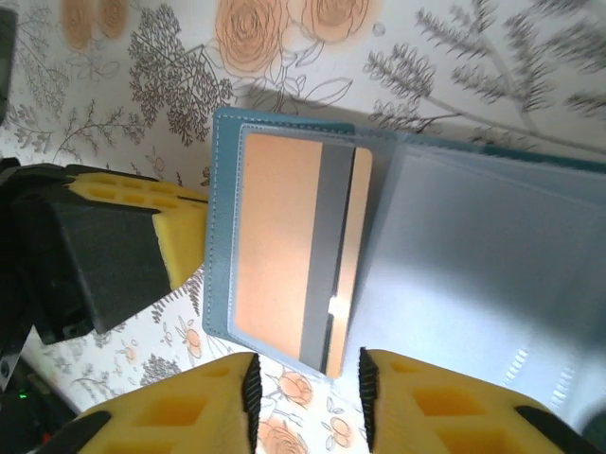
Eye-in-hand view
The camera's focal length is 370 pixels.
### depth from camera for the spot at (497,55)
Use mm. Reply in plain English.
Depth: 104 mm.

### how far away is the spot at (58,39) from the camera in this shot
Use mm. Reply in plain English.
About 243 mm.

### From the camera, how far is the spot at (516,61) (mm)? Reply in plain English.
102 mm or so.

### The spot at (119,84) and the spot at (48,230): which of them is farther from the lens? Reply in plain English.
The spot at (119,84) is more distant.

